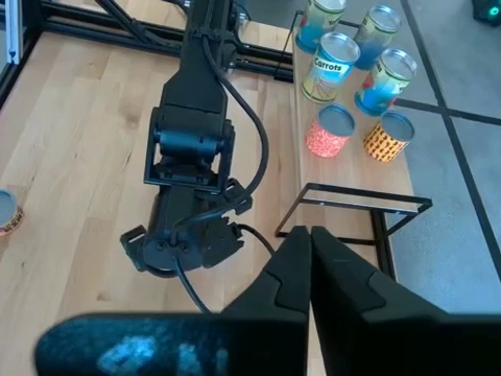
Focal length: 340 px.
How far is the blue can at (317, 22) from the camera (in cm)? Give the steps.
True size ≈ 6.3 cm
Endpoints: (302, 17), (333, 29)
Size in pixels = √((333 - 302)² + (29 - 17)²) = 33 px
Depth = focal length · true size / size in pixels = 340 · 6.3 / 33 = 64.9 cm
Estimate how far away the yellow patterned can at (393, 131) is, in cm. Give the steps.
True size ≈ 8.2 cm
Endpoints: (374, 157), (404, 117)
Size in pixels = √((404 - 374)² + (157 - 117)²) = 50 px
Depth = focal length · true size / size in pixels = 340 · 8.2 / 50 = 55.8 cm
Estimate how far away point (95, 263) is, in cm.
51.9
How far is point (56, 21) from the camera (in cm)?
72.4
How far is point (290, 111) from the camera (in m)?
0.785
